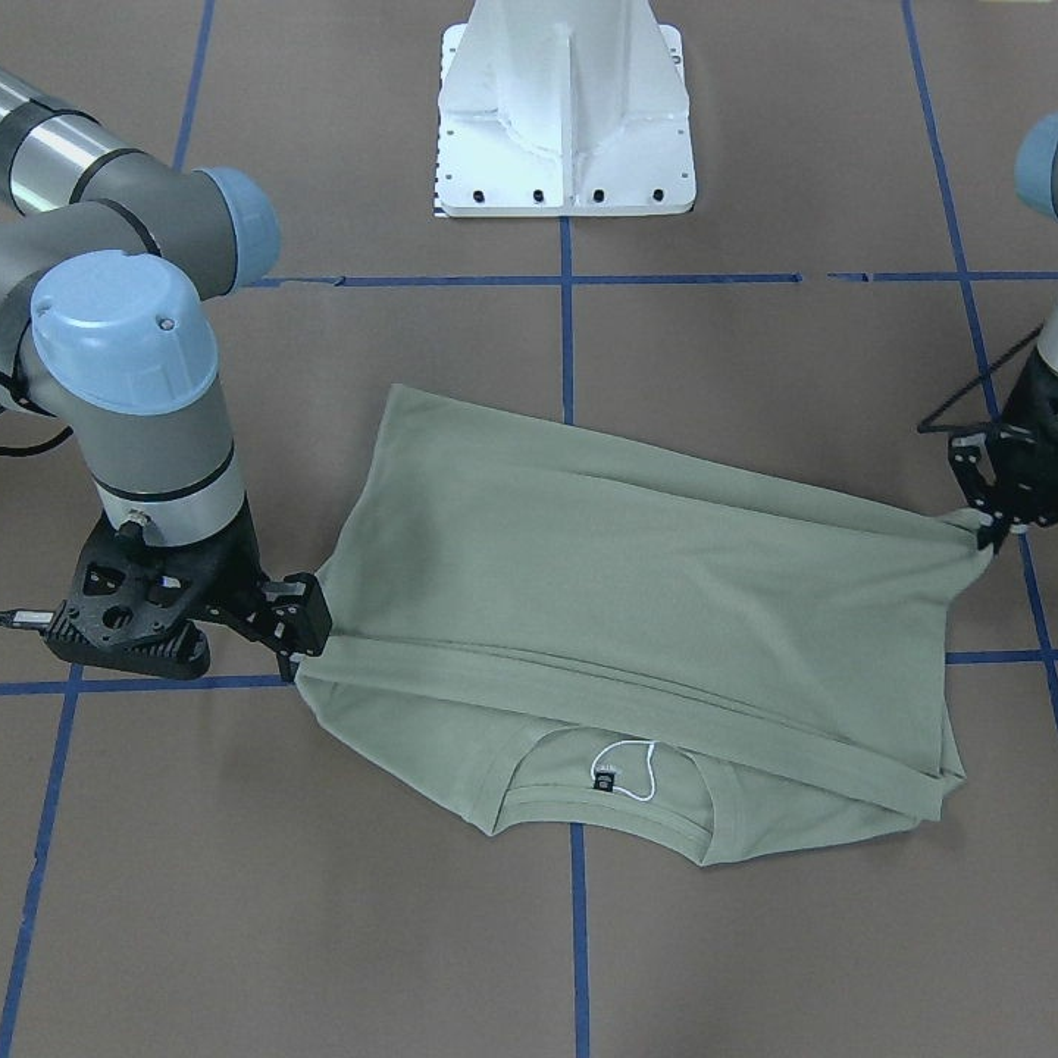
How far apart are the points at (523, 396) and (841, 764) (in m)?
0.43
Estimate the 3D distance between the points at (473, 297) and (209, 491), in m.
0.48
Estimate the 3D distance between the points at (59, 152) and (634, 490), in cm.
47.3
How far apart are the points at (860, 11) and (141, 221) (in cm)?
91.2
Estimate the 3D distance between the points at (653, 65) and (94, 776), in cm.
82.1
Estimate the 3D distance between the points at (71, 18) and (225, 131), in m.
0.25
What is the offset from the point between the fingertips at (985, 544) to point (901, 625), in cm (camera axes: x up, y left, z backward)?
-6.8, 6.8, -0.5
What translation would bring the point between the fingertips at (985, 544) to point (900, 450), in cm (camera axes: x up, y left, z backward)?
8.6, 4.8, -9.2
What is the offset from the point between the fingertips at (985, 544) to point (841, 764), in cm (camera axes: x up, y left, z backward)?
-17.3, 12.9, 4.5
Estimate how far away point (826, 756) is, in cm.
80.4
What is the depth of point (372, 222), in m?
1.02
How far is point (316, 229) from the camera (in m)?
1.01
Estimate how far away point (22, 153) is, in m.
0.62
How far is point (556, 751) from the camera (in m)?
0.81
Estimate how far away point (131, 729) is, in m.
0.80
